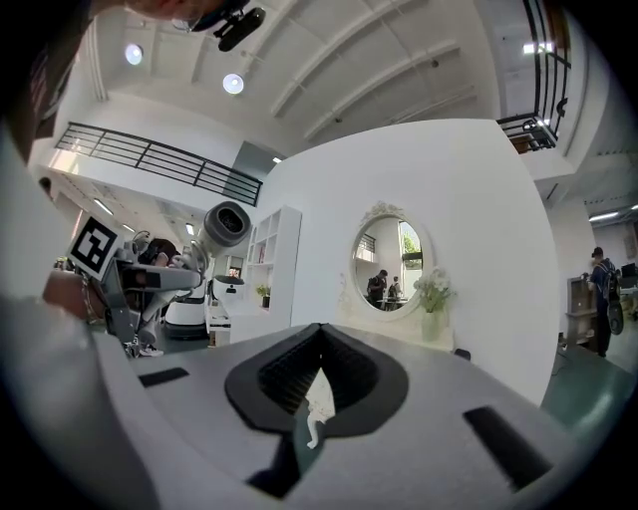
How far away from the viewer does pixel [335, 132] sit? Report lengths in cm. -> approx. 451.5 cm
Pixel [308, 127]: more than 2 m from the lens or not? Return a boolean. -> true
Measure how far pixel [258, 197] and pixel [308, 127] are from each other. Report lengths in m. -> approx. 3.444 m
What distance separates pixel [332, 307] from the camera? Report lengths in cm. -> approx. 105.8 cm
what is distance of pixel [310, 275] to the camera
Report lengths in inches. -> approx. 53.0 in
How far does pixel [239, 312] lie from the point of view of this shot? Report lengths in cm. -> approx. 123.0 cm
